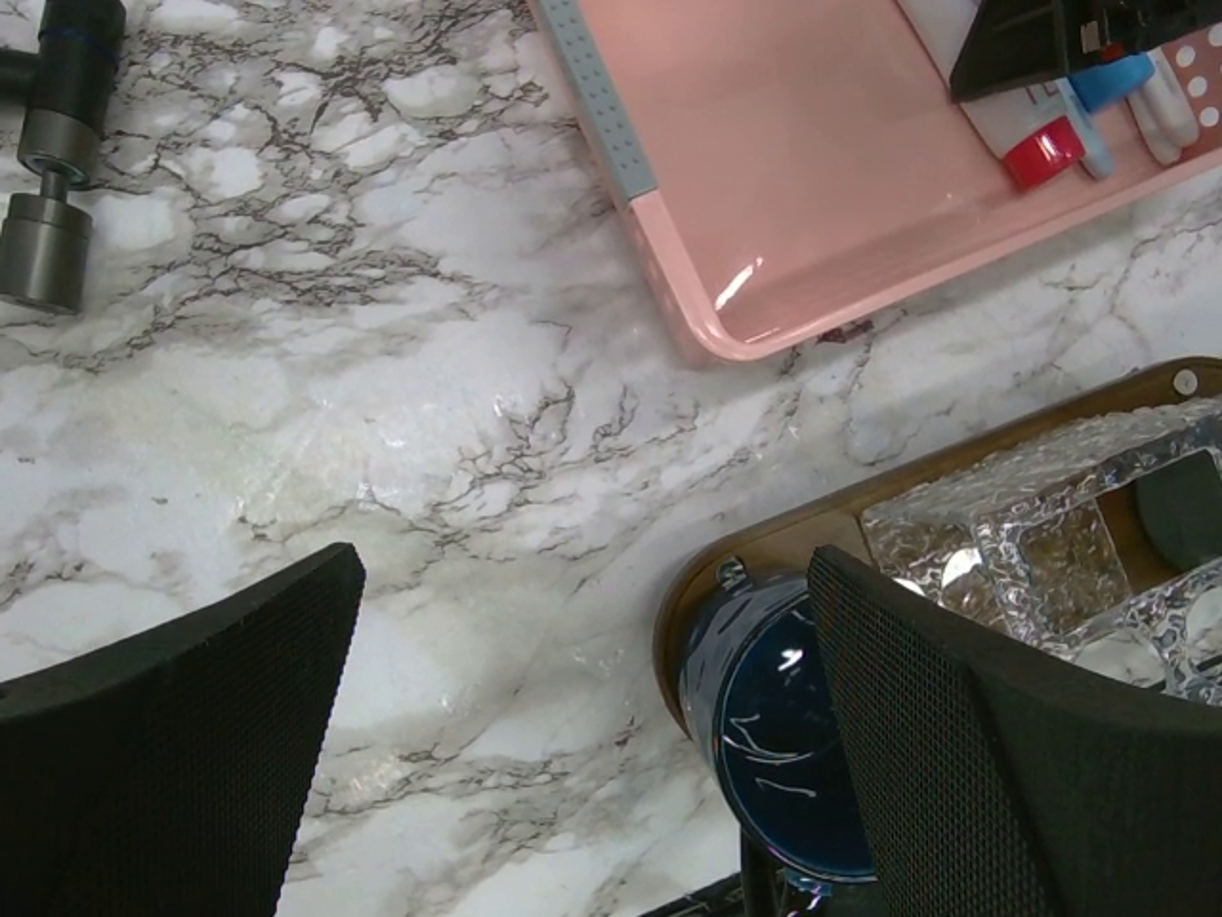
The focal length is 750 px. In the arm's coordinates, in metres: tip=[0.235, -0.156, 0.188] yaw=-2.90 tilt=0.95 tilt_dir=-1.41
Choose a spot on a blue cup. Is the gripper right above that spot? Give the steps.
Blue cup: pixel (736, 663)
Going straight down, the gripper lands at: (554, 540)
Gap right in the image ≈ 0.049 m
Gap up in the image ≈ -0.034 m
Image right, in the arm's axes = (cos(yaw), sin(yaw)) = (cos(-2.90), sin(-2.90)) = (-0.971, -0.239)
Image up, in the arm's axes = (-sin(yaw), cos(yaw)) = (0.239, -0.971)
Move = gap right × image right + gap up × image up = 0.049 × (-0.971, -0.239) + (-0.034) × (0.239, -0.971) = (-0.056, 0.021) m
New position = tip + move = (0.235, -0.156) + (-0.056, 0.021) = (0.179, -0.135) m
Distance to move = √((-0.056)² + 0.021²) = 0.060 m
Lined up (within 0.02 m)? 0.060 ≥ 0.02, so no
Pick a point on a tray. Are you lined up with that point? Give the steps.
Tray: pixel (799, 176)
Going straight down, the gripper lands at: (554, 540)
Gap right in the image ≈ 0.109 m
Gap up in the image ≈ 0.164 m
Image right, in the arm's axes = (cos(yaw), sin(yaw)) = (cos(-2.90), sin(-2.90)) = (-0.971, -0.239)
Image up, in the arm's axes = (-sin(yaw), cos(yaw)) = (0.239, -0.971)
Move = gap right × image right + gap up × image up = 0.109 × (-0.971, -0.239) + 0.164 × (0.239, -0.971) = (-0.067, -0.185) m
New position = tip + move = (0.235, -0.156) + (-0.067, -0.185) = (0.168, -0.341) m
Distance to move = √((-0.067)² + (-0.185)²) = 0.197 m
Lined up (within 0.02 m)? 0.197 ≥ 0.02, so no
